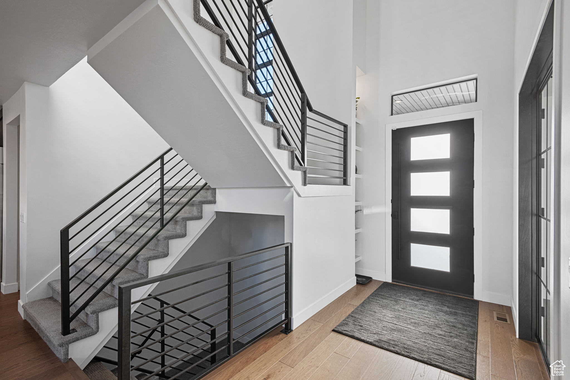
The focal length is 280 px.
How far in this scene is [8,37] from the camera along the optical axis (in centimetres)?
221

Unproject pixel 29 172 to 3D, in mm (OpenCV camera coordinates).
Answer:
(-2738, -188, 3033)

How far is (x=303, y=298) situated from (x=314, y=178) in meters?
1.72

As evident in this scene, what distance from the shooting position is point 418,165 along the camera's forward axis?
3.77 m

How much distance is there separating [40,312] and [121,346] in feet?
6.28

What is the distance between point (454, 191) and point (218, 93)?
3068mm

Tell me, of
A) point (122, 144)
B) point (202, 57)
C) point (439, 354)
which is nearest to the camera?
point (202, 57)

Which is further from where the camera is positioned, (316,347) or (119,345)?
(316,347)

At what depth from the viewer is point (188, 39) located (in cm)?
174

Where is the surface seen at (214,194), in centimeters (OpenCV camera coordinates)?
(-83, 5, 336)

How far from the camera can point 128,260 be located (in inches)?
100

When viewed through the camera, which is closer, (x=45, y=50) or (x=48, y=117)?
(x=45, y=50)

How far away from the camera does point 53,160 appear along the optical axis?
3225 millimetres

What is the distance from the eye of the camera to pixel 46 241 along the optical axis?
3.14 m

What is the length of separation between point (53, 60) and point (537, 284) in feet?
14.9

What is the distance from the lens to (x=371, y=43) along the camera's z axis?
4.18 metres

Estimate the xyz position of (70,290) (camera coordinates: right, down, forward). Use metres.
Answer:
(-2.01, 0.94, 2.64)

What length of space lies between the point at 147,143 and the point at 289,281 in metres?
2.96

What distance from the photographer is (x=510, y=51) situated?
316cm

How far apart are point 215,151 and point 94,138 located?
206cm

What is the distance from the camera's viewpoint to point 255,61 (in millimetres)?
2773

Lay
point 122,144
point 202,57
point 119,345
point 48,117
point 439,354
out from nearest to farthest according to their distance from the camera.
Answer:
point 119,345
point 202,57
point 439,354
point 48,117
point 122,144

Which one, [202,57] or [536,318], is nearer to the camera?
[202,57]
